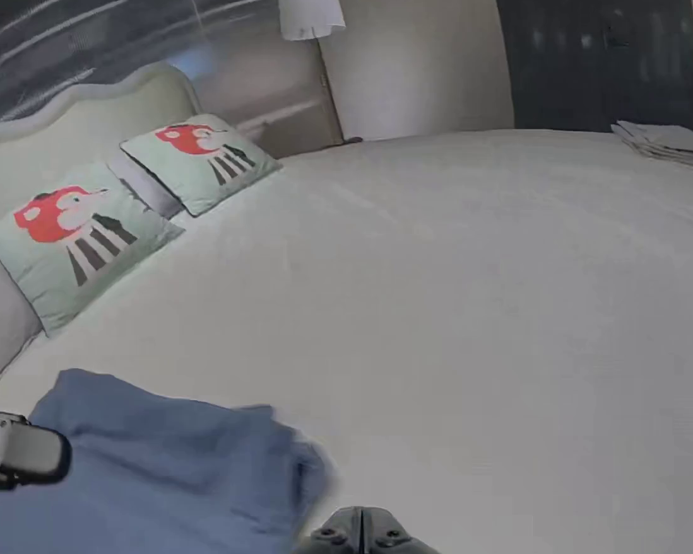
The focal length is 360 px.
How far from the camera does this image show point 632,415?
0.567 ft

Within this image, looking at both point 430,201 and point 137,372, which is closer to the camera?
point 137,372

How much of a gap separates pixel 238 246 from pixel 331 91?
2541mm

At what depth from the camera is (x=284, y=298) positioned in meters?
0.421

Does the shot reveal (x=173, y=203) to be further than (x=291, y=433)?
Yes

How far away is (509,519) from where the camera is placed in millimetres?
146

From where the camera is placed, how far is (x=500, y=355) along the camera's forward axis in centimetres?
25.4

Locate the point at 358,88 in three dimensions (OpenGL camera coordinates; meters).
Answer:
(0.069, 1.511, -2.650)

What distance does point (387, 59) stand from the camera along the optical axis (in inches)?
96.35

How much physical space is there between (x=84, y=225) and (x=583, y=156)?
1.155 m

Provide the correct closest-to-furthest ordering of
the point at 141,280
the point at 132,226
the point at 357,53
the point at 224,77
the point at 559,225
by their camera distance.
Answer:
the point at 559,225, the point at 141,280, the point at 132,226, the point at 224,77, the point at 357,53

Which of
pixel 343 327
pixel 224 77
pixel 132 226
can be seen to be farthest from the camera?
pixel 224 77

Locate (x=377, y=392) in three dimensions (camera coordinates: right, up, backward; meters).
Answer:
(0.023, -0.086, -0.256)

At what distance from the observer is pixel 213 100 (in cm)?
173.0

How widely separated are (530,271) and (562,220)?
151 millimetres

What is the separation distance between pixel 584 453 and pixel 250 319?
1.154 ft

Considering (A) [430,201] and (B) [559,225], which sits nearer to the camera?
(B) [559,225]

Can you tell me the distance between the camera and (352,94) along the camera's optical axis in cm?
269.5

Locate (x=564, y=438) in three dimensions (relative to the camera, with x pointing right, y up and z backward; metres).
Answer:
(0.136, -0.094, -0.177)

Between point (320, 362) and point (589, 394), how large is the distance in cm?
21.8

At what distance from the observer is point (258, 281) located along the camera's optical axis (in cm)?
48.2

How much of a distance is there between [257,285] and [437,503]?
14.38 inches

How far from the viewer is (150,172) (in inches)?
40.52
